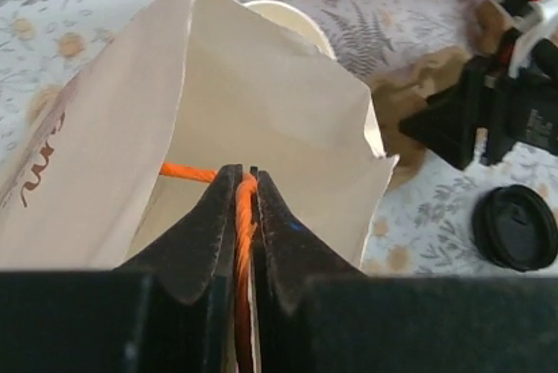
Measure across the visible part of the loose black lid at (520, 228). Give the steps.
True size ≈ 9.9 cm
Edge pixels: (471, 228), (557, 228)
Size in pixels = 557 - 471 = 86 px
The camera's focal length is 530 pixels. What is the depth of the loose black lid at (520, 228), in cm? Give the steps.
Depth = focal length * true size / size in pixels = 530 * 9.9 / 86 = 61.0 cm
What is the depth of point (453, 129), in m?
0.455
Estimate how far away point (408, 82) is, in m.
0.517
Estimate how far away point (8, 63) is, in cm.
39.6
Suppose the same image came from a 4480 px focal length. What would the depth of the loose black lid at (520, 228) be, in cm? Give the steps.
Depth = focal length * true size / size in pixels = 4480 * 9.9 / 86 = 515.7 cm
